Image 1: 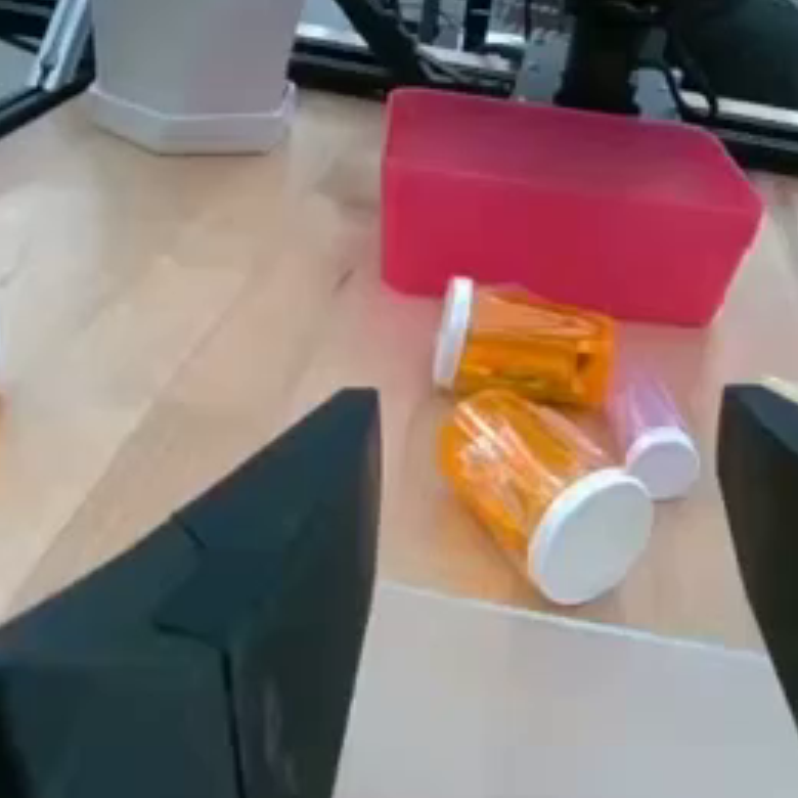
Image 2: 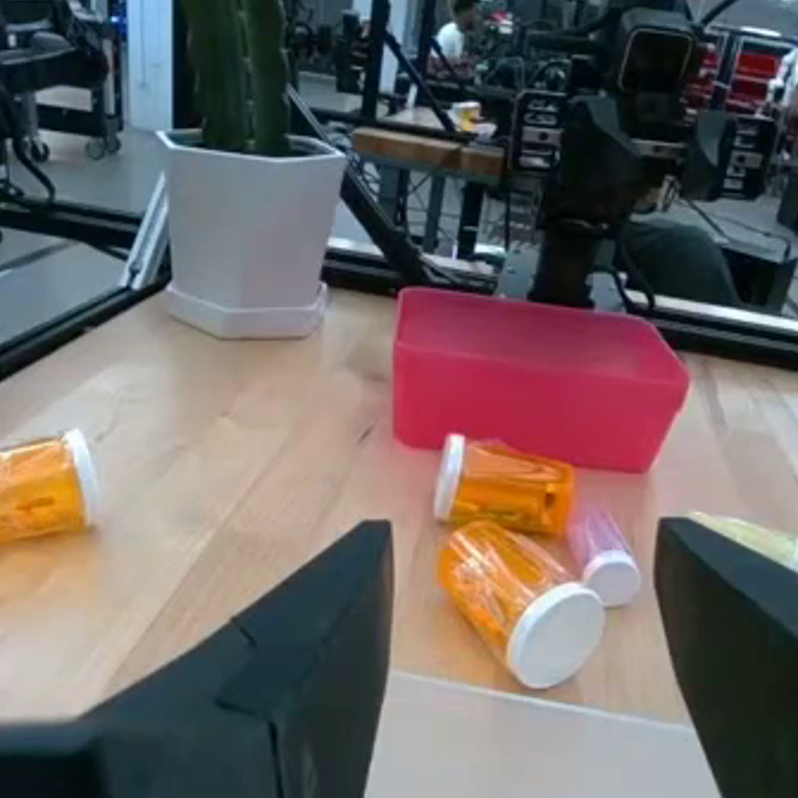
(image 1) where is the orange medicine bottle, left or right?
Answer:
right
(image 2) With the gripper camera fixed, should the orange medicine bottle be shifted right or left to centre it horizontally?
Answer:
left
